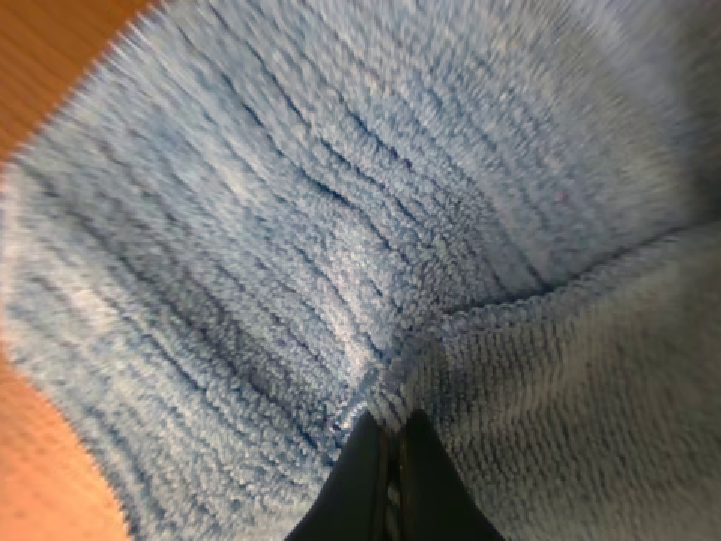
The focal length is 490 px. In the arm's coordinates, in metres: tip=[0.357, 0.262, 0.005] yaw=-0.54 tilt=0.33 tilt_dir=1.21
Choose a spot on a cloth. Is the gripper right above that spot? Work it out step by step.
Cloth: at (491, 212)
Going straight down, the gripper lands at: (389, 415)
Gap right in the image ~ 0.022 m
Gap up in the image ~ 0.046 m
Image right, in the arm's axes = (cos(yaw), sin(yaw)) = (cos(-0.54), sin(-0.54)) = (0.858, -0.514)
Image up, in the arm's axes = (-sin(yaw), cos(yaw)) = (0.514, 0.858)
Move = gap right * image right + gap up * image up = 0.022 * (0.858, -0.514) + 0.046 * (0.514, 0.858) = (0.043, 0.028) m
Target = tip + move = (0.357, 0.262) + (0.043, 0.028) = (0.400, 0.290) m
Distance to move = sqrt(0.043**2 + 0.028**2) = 0.051 m
Lined up (within 0.02 m)? 0.051 >= 0.02, so no
